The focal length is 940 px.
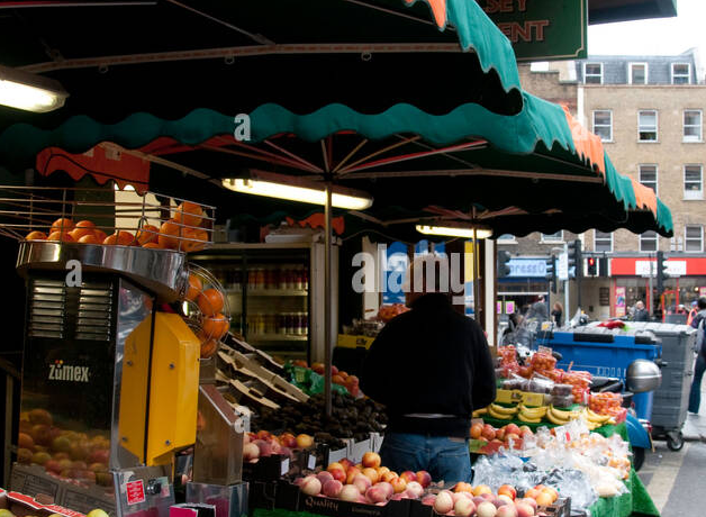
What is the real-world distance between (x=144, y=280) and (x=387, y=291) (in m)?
12.0

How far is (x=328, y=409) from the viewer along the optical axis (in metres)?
6.75

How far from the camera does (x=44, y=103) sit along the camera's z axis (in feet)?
15.1

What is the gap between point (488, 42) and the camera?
12.0ft

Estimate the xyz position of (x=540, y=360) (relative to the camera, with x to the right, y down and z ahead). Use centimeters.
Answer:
(221, 120, 1086)

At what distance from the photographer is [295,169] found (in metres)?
6.85

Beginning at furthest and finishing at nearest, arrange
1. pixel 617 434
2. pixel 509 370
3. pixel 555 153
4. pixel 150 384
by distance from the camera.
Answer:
pixel 509 370, pixel 617 434, pixel 555 153, pixel 150 384

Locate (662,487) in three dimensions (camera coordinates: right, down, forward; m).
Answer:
(3.34, 2.46, 9.74)

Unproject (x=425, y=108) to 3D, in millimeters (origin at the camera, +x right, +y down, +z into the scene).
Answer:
(350, -706, 4489)

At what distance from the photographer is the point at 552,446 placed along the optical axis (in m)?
6.55

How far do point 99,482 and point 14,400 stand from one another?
47.7 inches

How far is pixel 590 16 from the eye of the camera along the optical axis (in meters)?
13.7

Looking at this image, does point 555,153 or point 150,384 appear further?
point 555,153

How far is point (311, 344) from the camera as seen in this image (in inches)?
466

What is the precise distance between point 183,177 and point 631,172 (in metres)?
41.2

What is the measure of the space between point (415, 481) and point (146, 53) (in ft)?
8.53

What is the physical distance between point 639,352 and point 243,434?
332 inches

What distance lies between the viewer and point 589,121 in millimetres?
46937

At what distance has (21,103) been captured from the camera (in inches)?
180

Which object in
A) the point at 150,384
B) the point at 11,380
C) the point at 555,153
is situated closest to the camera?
the point at 150,384

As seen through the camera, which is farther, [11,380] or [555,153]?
[555,153]

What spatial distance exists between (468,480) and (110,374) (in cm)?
273

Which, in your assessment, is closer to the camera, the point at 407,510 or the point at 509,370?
the point at 407,510
